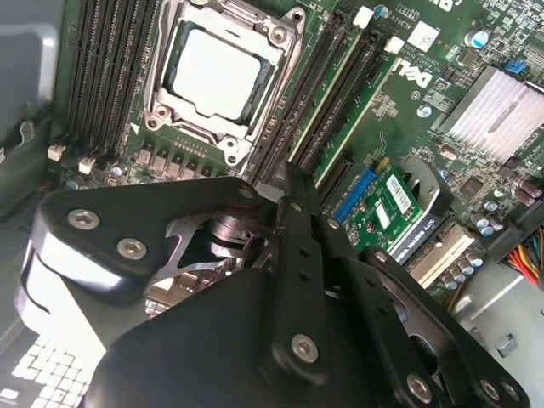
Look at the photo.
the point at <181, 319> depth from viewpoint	0.069 m.
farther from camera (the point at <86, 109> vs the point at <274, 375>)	The point at <86, 109>.
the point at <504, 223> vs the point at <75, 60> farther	The point at <504, 223>.
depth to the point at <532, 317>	0.213 m.
